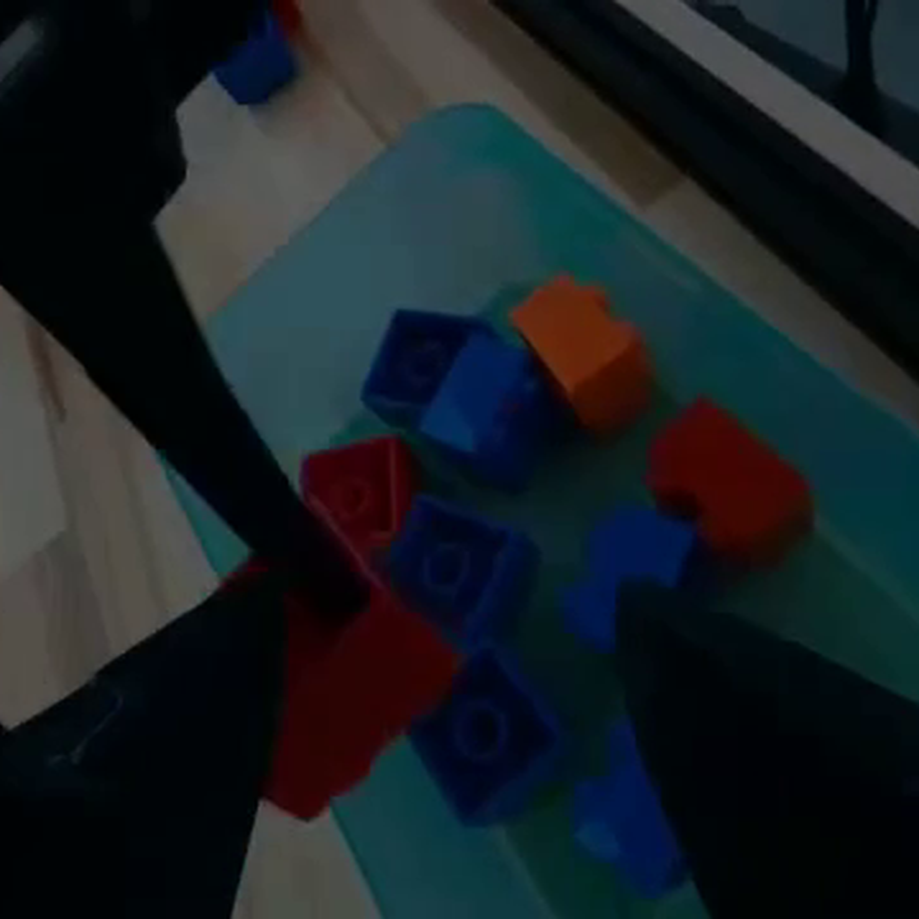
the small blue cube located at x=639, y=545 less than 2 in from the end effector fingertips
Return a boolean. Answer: False
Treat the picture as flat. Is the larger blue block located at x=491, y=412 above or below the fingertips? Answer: Above
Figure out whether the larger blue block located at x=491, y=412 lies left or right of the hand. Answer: Right
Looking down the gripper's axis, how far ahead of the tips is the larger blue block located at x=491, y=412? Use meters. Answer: Around 0.11 m
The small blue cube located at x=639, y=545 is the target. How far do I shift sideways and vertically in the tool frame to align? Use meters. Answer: 0.05 m to the right / 0.03 m down
